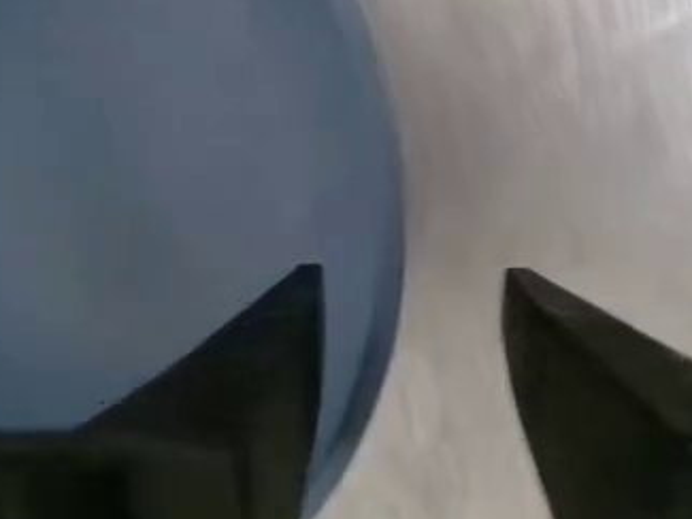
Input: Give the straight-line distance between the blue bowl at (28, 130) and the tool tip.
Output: 109 millimetres
